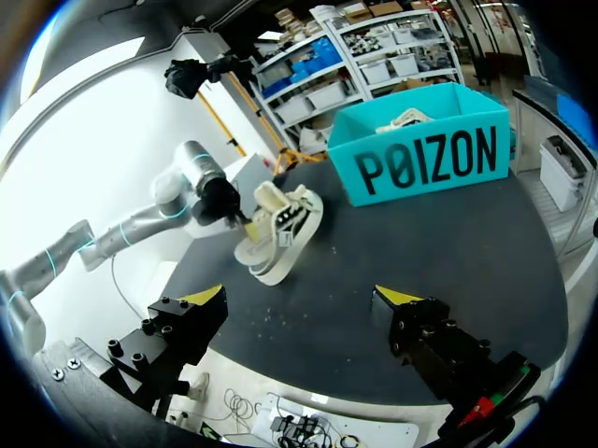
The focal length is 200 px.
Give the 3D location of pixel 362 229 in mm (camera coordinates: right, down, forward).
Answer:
(125, 17, 389)

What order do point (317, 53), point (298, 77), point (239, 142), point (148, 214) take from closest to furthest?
point (148, 214), point (317, 53), point (298, 77), point (239, 142)

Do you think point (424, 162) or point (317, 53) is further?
point (317, 53)

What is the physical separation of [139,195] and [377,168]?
1.752 meters

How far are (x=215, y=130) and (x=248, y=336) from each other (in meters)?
2.293

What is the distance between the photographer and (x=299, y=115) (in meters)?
2.215

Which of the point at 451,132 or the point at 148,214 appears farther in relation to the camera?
the point at 148,214

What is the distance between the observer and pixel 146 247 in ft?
4.081

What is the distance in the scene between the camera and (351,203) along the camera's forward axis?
1.511 ft

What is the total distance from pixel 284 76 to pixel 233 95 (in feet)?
2.427

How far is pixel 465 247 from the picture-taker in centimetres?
23.5

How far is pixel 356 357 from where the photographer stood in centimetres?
22.2

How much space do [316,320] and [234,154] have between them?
2.303m

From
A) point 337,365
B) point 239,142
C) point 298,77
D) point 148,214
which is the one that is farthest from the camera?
point 239,142

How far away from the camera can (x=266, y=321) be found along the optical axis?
1.130 ft

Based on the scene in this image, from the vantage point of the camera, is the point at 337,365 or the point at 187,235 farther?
the point at 187,235

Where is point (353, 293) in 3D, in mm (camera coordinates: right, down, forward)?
(87, 120, 301)

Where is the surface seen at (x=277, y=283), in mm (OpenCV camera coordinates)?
(-50, 132, 402)

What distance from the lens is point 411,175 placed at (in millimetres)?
339

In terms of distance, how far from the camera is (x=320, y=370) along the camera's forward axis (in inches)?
9.14

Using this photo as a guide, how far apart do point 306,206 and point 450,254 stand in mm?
317

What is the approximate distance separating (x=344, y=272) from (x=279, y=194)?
205 mm

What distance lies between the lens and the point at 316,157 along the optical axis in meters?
2.534
